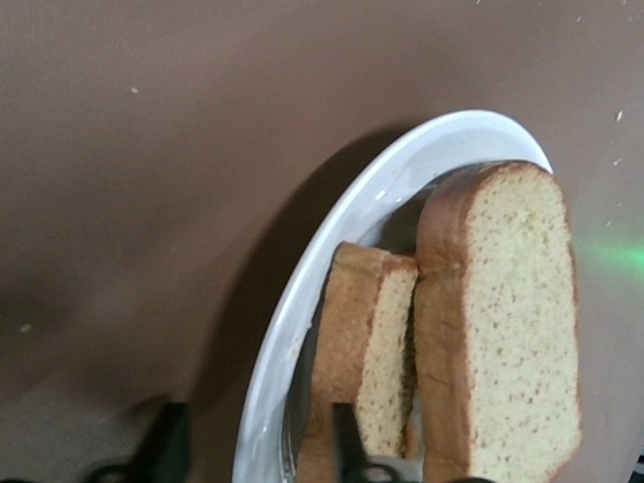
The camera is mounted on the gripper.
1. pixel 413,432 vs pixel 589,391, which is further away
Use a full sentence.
Between pixel 589,391 and pixel 413,432, the one that lies farther from the camera is pixel 589,391.
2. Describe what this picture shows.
Thick slices of bread or loaf cake with browned crusts sit in a white dish on a brown surface scattered with a few crumbs, with dark gripper parts at the bottom edge.
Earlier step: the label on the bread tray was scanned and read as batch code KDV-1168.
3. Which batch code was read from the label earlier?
Batch code KDV-1168
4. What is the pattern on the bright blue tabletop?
The surface isn't bright blue; it is plain brown with a few crumbs on it.
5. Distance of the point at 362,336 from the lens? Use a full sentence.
The distance from the camera to the point at 362,336 is 0.159m.
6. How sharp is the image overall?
It is somewhat soft and grainy, with the dark parts at the bottom edge blurred.
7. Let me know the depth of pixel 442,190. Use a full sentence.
The distance from the camera to pixel 442,190 is 0.187m.
